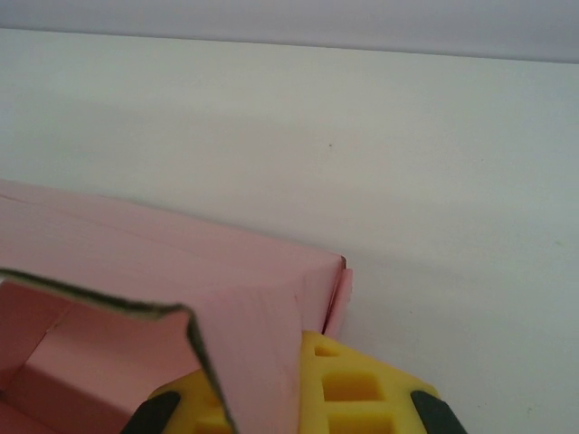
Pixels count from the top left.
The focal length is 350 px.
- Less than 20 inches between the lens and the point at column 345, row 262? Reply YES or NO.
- YES
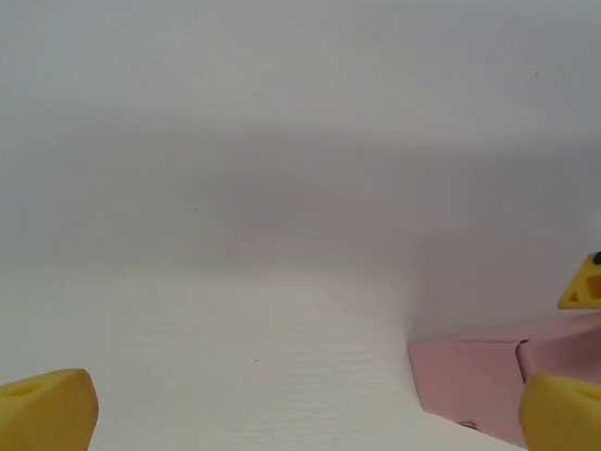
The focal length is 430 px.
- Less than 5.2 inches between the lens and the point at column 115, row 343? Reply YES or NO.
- NO
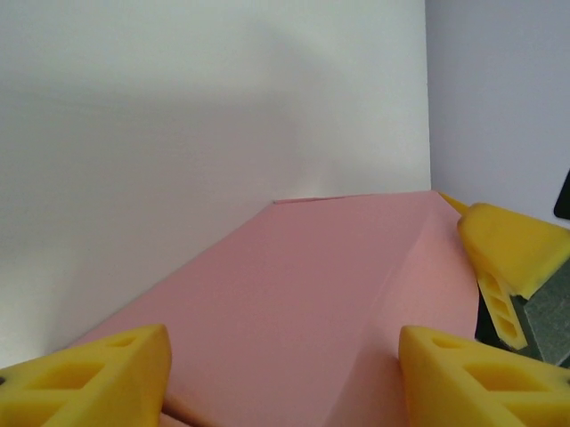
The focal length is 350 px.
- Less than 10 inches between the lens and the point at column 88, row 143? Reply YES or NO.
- YES
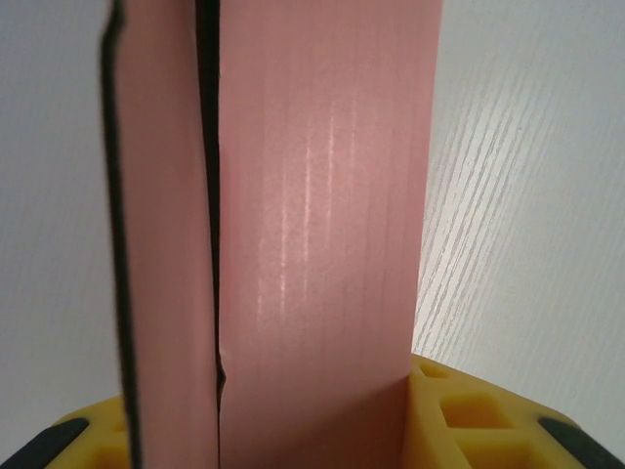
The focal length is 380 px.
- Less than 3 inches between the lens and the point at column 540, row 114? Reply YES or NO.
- NO
